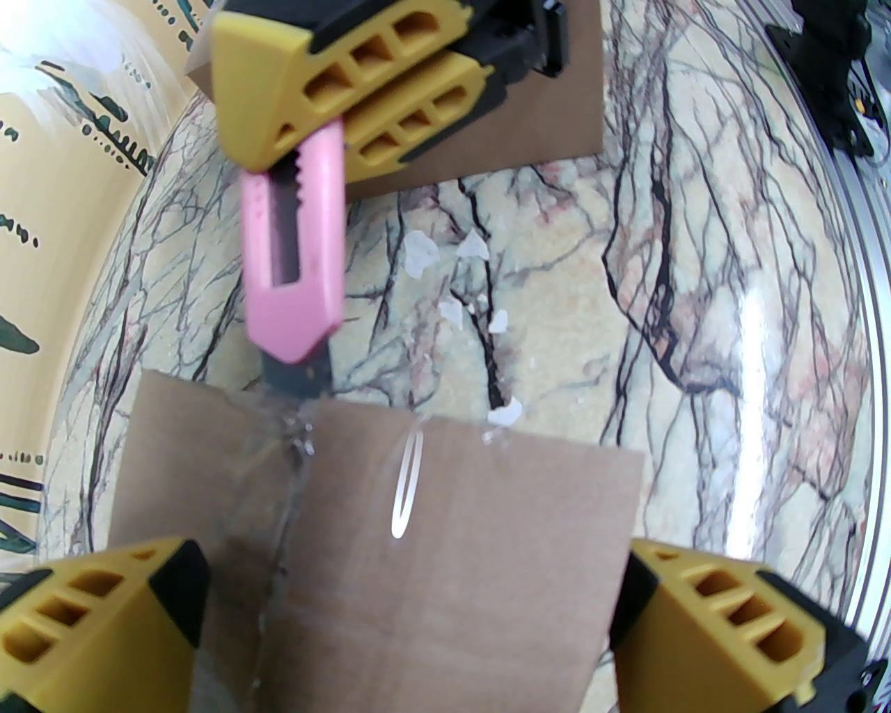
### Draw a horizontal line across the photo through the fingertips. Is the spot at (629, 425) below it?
no

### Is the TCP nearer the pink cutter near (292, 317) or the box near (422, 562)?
box

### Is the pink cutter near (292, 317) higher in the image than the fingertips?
yes

